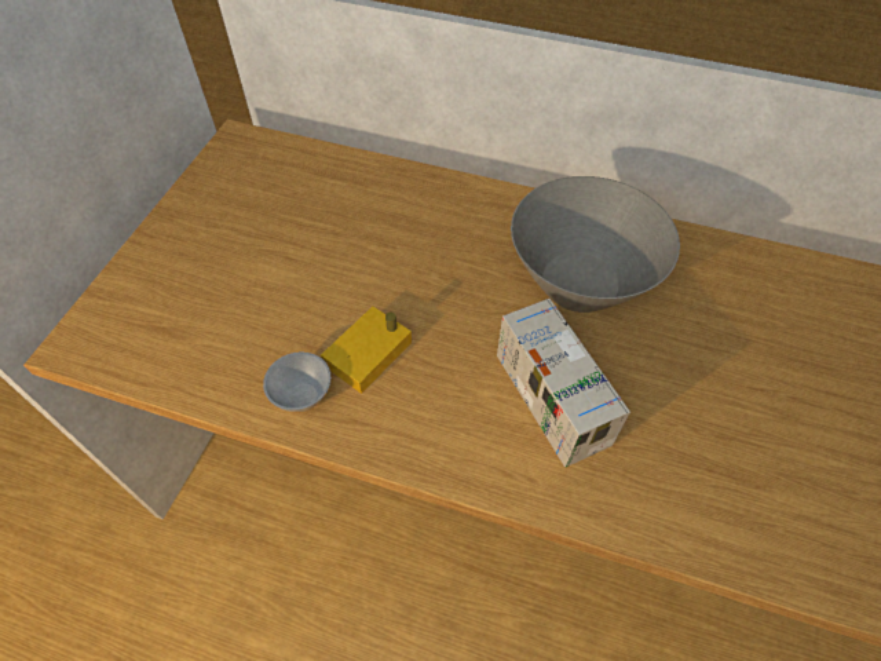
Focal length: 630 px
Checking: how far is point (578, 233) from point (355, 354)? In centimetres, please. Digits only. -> 41
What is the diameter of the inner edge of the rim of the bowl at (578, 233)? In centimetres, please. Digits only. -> 24
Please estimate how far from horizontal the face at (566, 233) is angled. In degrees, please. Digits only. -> 59
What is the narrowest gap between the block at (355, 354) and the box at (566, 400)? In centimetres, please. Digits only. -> 13
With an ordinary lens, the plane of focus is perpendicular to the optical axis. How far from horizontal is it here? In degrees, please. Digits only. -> 35
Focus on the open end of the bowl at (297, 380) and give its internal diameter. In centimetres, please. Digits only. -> 8
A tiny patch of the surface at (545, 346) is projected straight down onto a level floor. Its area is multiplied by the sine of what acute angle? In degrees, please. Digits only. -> 90
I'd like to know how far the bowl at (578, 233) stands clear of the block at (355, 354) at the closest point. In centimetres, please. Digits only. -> 19
